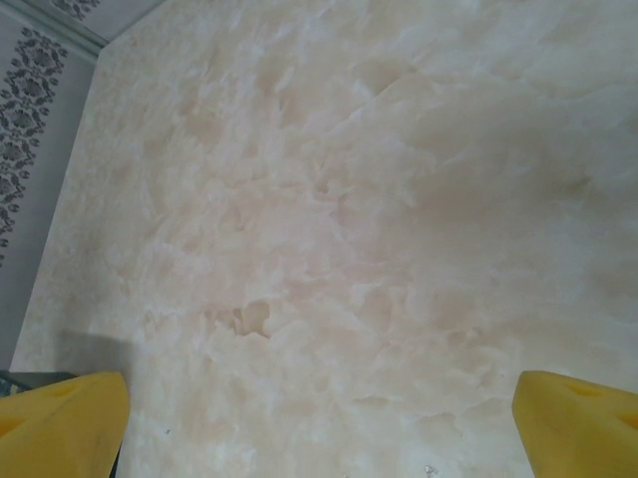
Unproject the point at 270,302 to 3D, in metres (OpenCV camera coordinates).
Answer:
(-0.035, 0.043, 0.284)

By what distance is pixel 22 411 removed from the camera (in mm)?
72

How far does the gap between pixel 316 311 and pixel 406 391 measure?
77mm

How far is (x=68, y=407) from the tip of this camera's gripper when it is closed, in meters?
0.052

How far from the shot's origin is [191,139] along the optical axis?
41.3 centimetres

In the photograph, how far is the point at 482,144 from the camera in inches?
8.43

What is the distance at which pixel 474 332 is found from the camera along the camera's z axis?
0.193 m

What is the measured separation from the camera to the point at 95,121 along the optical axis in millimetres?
622

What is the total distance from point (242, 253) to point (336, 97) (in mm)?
142

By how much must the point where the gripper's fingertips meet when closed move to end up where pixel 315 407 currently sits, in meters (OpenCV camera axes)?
(-0.003, 0.065, 0.146)

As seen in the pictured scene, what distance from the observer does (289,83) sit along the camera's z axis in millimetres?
333

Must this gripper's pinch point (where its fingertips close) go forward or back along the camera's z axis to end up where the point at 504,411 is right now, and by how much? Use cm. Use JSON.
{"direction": "forward", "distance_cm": 8.3}

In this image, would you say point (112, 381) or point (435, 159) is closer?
point (112, 381)

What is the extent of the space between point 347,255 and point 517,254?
3.96 inches

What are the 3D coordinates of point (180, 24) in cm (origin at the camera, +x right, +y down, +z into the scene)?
(-18.0, -28.6, 50.7)

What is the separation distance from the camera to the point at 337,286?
0.825 feet

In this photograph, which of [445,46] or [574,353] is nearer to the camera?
[574,353]

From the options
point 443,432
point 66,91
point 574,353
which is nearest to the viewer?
point 574,353

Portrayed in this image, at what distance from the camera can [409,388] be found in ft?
0.677

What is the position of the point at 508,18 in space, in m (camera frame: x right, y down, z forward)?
(0.109, -0.129, 0.222)

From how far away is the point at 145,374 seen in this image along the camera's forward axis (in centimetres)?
36.1

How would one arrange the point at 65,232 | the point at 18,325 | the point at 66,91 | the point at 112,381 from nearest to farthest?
1. the point at 112,381
2. the point at 65,232
3. the point at 18,325
4. the point at 66,91

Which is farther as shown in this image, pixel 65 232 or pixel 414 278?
pixel 65 232

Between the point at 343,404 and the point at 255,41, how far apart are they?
1.116 feet

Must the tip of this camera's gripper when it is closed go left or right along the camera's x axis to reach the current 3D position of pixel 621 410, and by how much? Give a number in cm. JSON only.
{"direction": "right", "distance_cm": 5.4}

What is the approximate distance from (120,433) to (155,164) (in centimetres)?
41.2

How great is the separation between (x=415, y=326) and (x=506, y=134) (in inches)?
4.46
